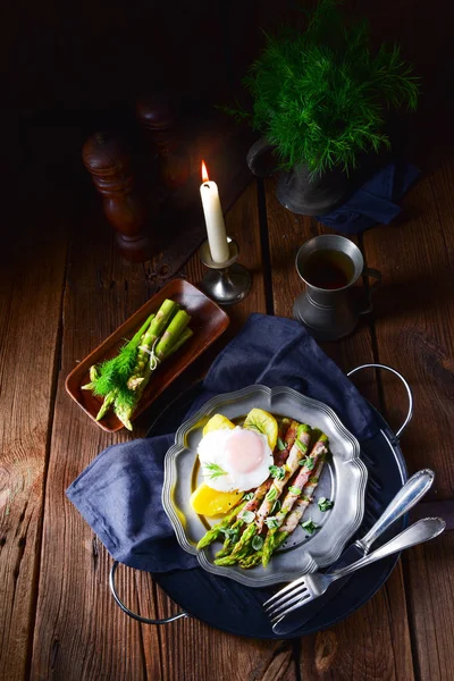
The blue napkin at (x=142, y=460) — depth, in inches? 45.9 inches
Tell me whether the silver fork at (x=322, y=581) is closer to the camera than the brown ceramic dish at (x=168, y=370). Yep
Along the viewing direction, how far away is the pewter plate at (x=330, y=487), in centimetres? 114.5 centimetres
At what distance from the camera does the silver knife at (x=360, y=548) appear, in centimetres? 109.8 centimetres
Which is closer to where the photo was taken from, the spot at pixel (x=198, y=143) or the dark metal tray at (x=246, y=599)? The dark metal tray at (x=246, y=599)
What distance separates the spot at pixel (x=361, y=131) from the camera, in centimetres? 117.8 centimetres
